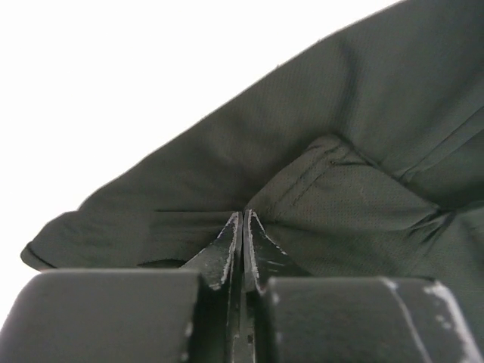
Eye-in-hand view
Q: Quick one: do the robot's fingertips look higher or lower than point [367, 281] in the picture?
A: higher
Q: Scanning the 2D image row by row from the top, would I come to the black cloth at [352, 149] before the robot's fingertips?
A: yes
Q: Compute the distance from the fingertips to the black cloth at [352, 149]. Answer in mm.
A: 68 mm
